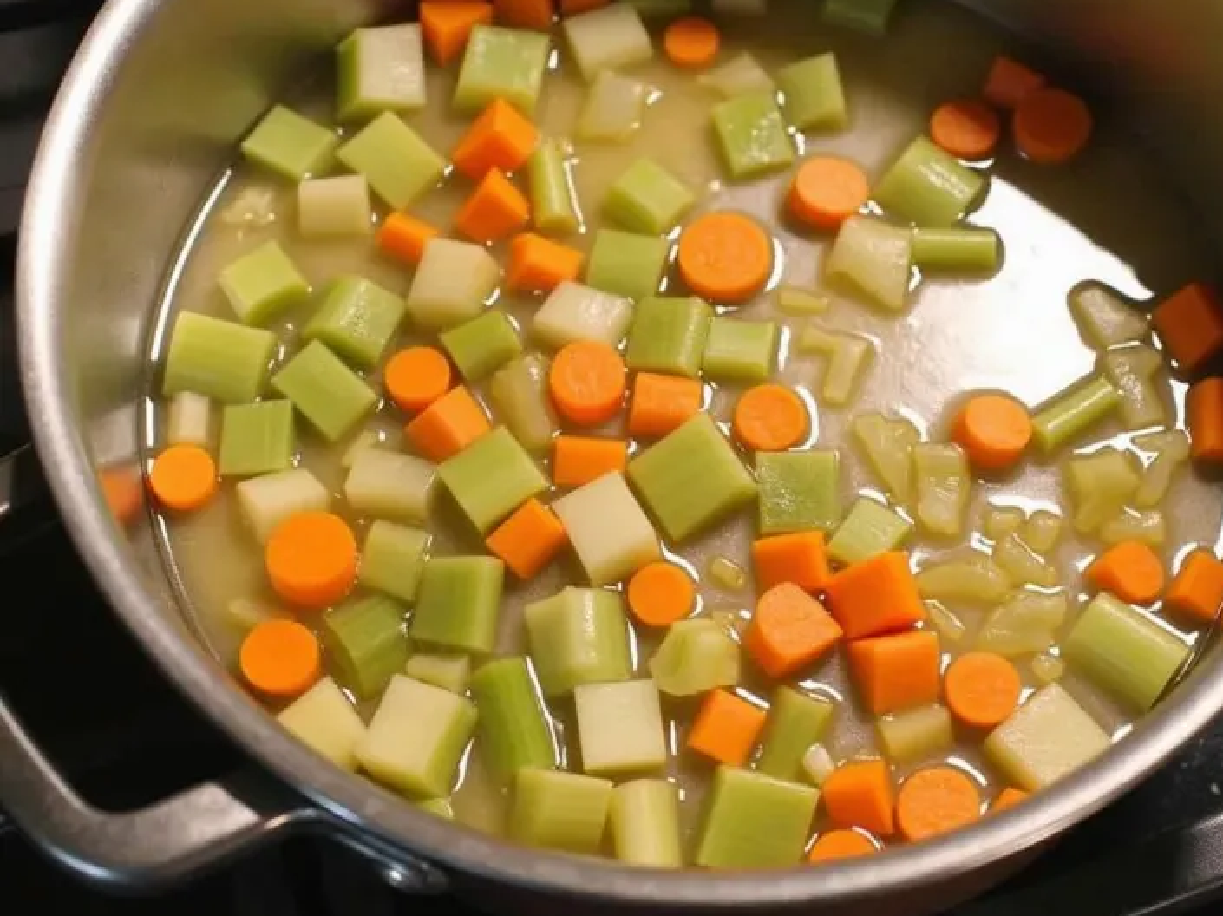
Quick check: width of the green celery piece near (514, 720)?
Answer: 1.3 centimetres.
Quick check: width of the diced vegetable near (1045, 739)?
Answer: 2.3 centimetres.
Quick check: width of the chopped celery cube near (755, 821)?
Answer: 2.2 centimetres.
In this picture, how far from the camera is the chopped celery cube near (755, 821)?
Answer: 52.3 centimetres.
